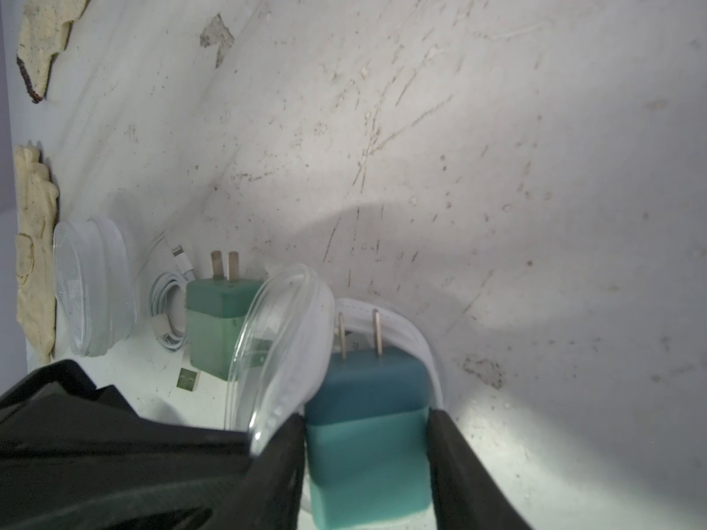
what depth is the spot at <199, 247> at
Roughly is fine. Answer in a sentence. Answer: The distance from the camera to the spot at <199, 247> is 0.20 m.
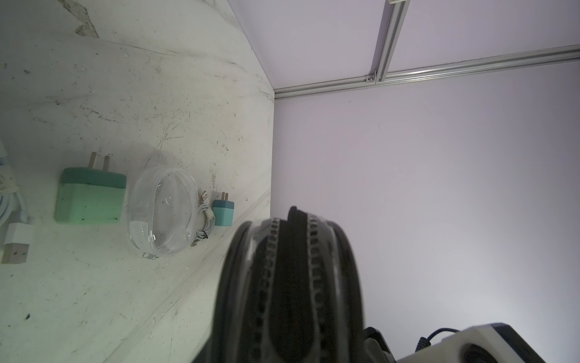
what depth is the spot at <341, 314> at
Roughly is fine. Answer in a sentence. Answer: The distance from the camera to the spot at <341, 314> is 0.05 m.
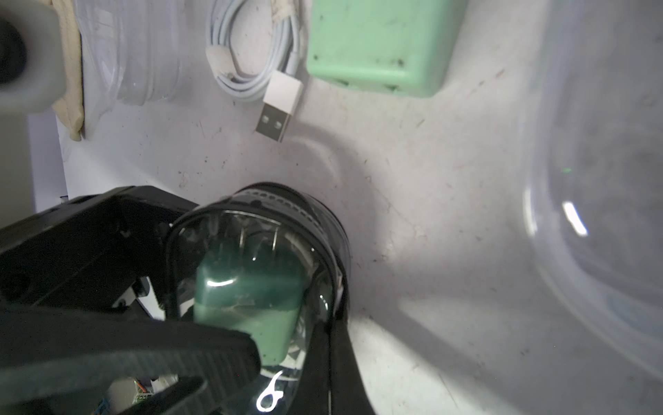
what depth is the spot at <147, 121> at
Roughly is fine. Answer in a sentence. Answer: The distance from the camera to the spot at <147, 121> is 0.20 m.
